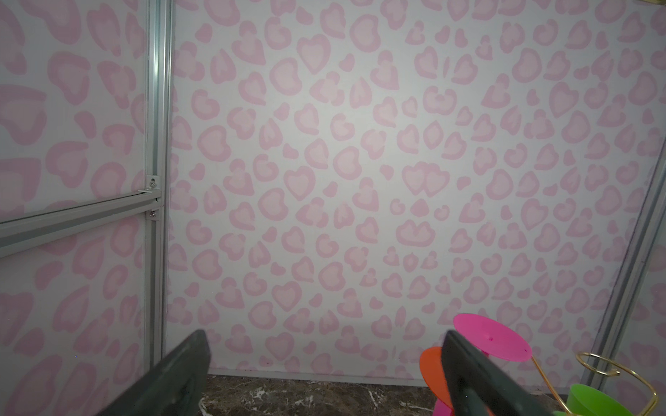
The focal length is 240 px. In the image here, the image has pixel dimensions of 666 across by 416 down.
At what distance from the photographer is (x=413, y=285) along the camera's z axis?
2.079ft

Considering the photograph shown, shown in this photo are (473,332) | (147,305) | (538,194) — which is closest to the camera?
(473,332)

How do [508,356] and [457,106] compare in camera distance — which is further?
[457,106]

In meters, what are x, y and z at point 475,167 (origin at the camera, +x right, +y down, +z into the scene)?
(0.349, -0.094, 0.607)

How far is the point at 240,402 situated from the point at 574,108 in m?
1.007

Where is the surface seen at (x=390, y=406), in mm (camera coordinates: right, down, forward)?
(131, 431, 566)

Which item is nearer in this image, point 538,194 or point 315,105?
point 315,105

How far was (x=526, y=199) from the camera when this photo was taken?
0.635 m

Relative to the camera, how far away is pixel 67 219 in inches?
11.69

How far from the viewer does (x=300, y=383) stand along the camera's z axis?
580 mm

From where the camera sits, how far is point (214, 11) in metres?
0.472

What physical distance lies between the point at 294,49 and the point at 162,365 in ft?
1.870

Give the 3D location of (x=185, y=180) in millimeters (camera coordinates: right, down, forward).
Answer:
(-329, -57, 517)

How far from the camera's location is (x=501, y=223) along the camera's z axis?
637 mm

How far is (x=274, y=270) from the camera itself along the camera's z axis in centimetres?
57.8

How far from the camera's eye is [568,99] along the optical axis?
1.984 ft

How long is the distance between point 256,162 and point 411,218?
393 mm

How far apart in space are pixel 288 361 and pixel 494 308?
57.0cm

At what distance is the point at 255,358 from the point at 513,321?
706 mm

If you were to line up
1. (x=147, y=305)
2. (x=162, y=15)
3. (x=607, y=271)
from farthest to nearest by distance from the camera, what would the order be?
1. (x=607, y=271)
2. (x=147, y=305)
3. (x=162, y=15)

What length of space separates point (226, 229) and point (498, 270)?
2.309 feet

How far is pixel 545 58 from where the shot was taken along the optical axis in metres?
0.584

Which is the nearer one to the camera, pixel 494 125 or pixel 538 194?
pixel 494 125
